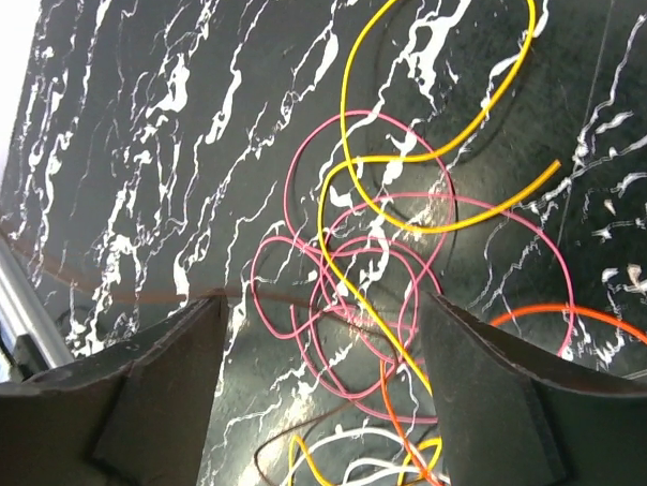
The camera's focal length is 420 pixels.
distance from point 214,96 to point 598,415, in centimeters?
28.2 cm
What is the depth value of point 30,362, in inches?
17.8 in
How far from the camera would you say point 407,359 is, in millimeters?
206 mm
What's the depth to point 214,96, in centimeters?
28.2 cm
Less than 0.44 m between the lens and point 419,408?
yes
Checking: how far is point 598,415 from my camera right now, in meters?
0.050 m
